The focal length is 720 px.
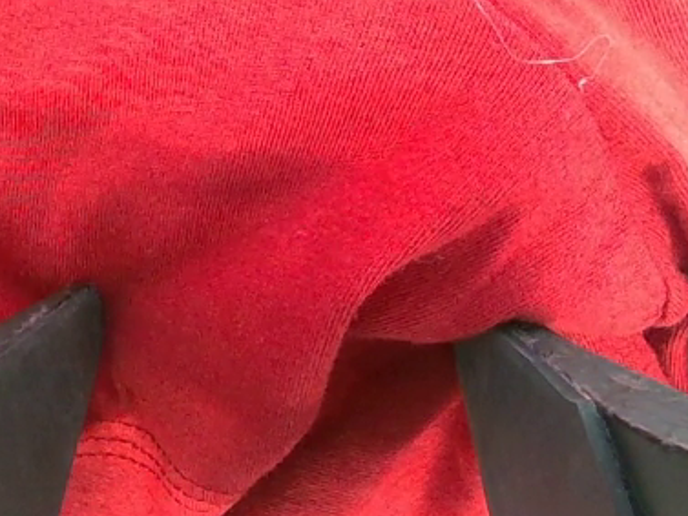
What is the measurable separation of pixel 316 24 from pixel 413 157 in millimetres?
27

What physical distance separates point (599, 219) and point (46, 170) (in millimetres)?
95

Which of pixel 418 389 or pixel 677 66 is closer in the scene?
pixel 677 66

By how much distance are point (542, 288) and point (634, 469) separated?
0.054m

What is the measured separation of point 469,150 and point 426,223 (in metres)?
0.014

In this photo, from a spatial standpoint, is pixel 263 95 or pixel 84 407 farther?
pixel 84 407

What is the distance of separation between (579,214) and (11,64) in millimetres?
99

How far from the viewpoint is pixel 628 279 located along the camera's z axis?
130 millimetres

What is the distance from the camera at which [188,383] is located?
0.133 meters

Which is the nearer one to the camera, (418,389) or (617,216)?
(617,216)

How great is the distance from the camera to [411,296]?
0.413 feet

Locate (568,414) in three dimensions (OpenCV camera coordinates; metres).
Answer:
(0.027, 0.019, 0.088)

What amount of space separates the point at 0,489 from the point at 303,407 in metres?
0.050

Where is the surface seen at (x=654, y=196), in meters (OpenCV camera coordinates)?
(0.055, -0.011, 0.131)

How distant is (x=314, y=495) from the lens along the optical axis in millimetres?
147

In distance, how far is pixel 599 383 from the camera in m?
0.093

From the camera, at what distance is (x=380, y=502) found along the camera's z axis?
151 mm

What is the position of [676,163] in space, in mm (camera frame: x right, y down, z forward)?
(57, -17, 126)

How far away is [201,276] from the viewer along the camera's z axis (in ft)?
0.416

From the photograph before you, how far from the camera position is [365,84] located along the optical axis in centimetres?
11.6

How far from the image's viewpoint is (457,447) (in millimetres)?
154
